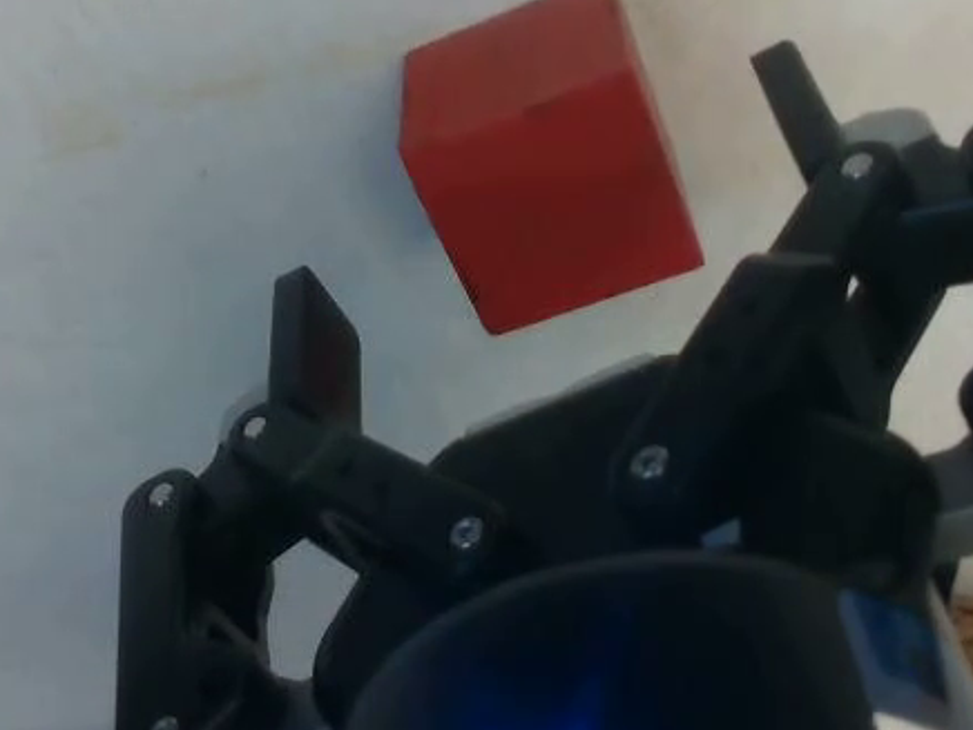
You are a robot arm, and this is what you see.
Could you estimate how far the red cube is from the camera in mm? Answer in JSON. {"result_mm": 263}
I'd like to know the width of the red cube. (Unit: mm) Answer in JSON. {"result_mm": 48}
